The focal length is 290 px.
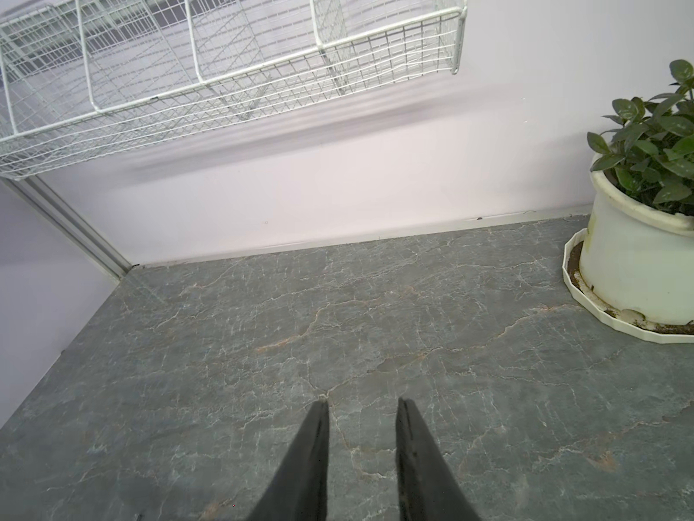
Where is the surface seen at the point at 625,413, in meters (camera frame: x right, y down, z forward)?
(0.264, 0.135, 0.267)

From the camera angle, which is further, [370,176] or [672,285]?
[370,176]

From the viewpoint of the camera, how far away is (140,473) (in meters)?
0.365

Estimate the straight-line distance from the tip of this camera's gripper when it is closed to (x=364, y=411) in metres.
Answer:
0.265

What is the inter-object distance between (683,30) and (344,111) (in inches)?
16.15

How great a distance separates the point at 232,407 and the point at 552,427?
14.34 inches

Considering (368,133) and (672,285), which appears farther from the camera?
(368,133)

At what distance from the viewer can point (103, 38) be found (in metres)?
0.375

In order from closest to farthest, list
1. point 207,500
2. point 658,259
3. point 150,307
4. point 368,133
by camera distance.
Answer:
point 658,259 → point 207,500 → point 368,133 → point 150,307

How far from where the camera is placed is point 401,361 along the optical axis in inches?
14.25

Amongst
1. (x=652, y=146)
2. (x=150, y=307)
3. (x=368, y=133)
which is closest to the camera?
(x=652, y=146)

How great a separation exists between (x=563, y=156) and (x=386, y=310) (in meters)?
0.344

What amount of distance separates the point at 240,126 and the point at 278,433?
1.347 ft

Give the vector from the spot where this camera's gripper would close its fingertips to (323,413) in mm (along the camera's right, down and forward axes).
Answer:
(-11, -7, -10)

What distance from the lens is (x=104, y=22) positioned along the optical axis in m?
0.354

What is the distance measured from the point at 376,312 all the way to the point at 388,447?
0.528 feet

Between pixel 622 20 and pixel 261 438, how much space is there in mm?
615

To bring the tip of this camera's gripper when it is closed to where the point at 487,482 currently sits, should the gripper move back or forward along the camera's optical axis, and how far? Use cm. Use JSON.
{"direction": "forward", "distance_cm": 16.9}

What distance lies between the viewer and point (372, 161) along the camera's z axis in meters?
0.470

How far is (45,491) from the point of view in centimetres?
38.5

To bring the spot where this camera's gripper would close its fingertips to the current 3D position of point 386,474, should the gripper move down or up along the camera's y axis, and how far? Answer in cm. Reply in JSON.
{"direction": "down", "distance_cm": 14.8}

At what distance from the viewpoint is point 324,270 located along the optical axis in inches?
19.98

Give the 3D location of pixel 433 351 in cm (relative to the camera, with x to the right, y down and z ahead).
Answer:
(10.8, 10.5, 35.9)

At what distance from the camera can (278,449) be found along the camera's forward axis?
0.336m

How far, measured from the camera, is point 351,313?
43.2cm

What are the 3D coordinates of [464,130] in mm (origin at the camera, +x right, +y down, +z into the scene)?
(175, -179, 421)

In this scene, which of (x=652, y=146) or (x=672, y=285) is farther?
(x=672, y=285)
